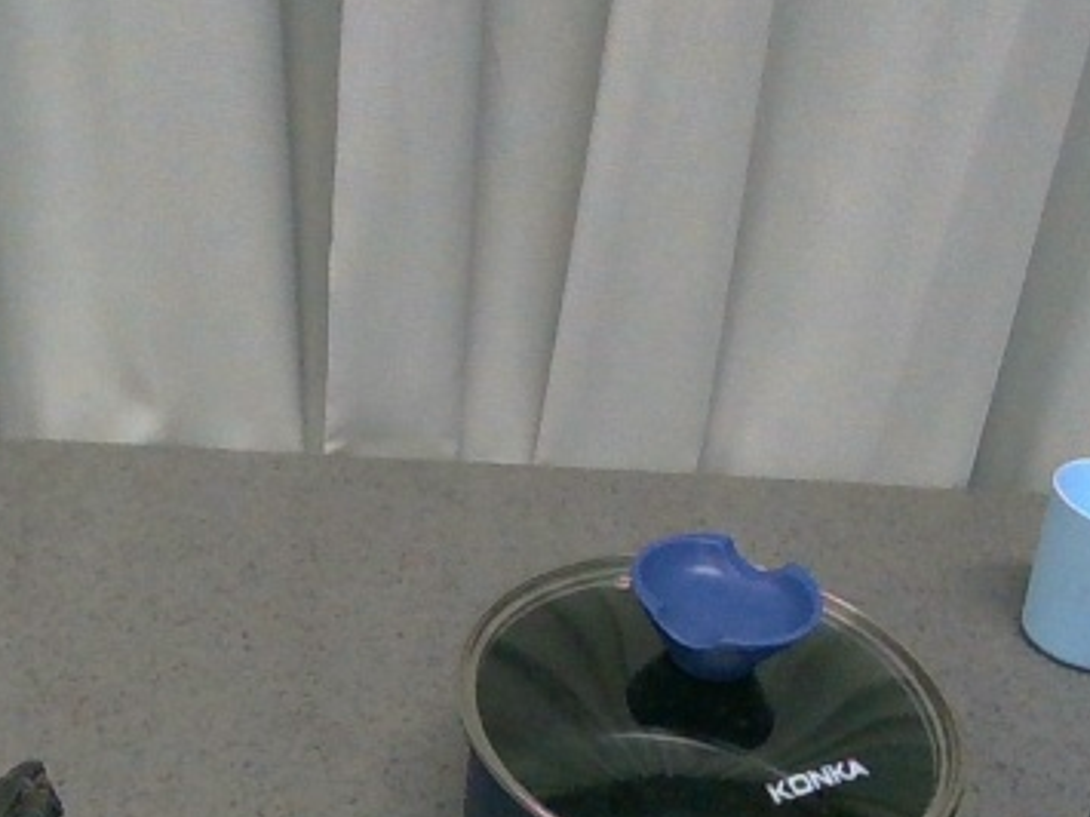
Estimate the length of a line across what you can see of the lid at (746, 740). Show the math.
True size ≈ 16.7 cm
Edges: (461, 690), (960, 778)
Size in pixels = sqrt((960 - 461)^2 + (778 - 690)^2) = 507 px
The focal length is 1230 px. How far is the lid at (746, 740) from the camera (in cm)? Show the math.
Depth = focal length * true size / size in pixels = 1230 * 16.7 / 507 = 40.5 cm
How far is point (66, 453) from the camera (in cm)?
71.7
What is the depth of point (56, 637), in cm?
57.1
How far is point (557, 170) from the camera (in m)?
0.648
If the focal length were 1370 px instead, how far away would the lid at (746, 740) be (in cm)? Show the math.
Depth = focal length * true size / size in pixels = 1370 * 16.7 / 507 = 45.1 cm
